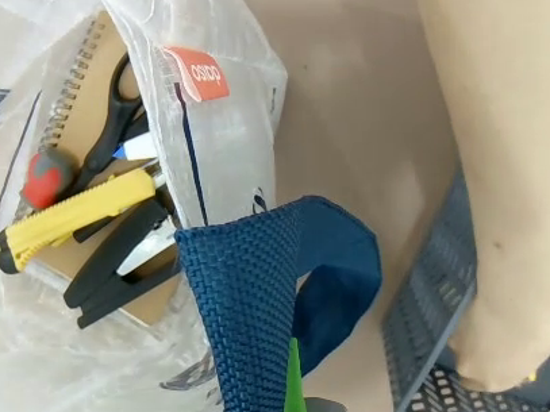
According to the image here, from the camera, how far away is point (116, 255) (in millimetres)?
326

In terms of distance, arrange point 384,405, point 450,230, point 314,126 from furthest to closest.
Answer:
point 384,405
point 314,126
point 450,230

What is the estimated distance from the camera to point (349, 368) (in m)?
0.385

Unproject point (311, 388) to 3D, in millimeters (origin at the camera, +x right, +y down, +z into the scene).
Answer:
(33, 151, 390)

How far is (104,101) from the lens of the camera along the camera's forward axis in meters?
0.346

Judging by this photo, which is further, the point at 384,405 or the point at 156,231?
the point at 384,405

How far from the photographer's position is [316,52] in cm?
33.6

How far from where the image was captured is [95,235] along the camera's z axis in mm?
363

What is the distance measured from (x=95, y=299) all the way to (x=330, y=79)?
23.3 centimetres

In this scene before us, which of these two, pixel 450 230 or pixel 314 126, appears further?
pixel 314 126

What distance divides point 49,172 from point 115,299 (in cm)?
10.4

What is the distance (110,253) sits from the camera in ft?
1.073

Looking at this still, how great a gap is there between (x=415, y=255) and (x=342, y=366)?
109mm

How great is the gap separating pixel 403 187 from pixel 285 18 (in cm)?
14.7

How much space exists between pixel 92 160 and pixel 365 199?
198mm

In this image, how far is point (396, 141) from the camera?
0.347 metres

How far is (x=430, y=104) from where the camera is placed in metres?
0.341

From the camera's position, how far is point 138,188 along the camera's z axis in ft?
1.057

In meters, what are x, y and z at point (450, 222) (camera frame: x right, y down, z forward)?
(0.118, 0.009, 0.316)

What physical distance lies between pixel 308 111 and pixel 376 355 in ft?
0.657

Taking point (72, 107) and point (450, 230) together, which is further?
point (72, 107)

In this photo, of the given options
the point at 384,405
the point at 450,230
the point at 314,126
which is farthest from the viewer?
the point at 384,405

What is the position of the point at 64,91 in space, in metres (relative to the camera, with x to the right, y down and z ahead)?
(-0.159, -0.092, 0.345)
